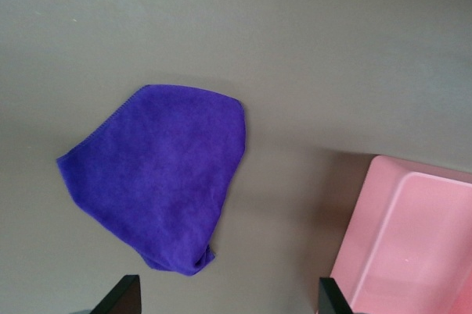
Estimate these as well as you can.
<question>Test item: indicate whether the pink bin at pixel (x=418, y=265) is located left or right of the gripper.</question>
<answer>Right.</answer>
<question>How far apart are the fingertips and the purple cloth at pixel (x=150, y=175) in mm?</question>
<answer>289 mm.</answer>
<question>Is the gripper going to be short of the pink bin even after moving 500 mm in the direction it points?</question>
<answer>No.</answer>
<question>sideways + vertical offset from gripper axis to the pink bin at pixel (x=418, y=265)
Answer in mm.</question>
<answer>Right 277 mm, then down 122 mm.</answer>
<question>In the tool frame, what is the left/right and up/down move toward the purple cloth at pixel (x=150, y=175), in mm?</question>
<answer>Left 127 mm, then up 27 mm.</answer>
